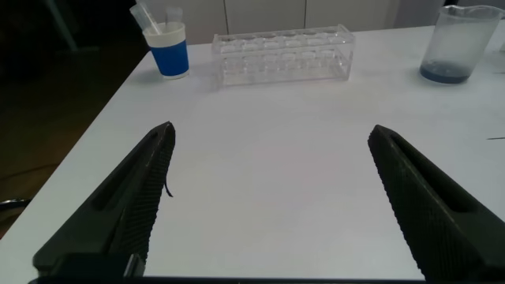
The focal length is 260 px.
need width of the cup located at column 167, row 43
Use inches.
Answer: 2.5 in
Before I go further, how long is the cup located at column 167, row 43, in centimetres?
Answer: 10.8 cm
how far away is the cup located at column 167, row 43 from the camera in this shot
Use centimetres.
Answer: 45.9 cm
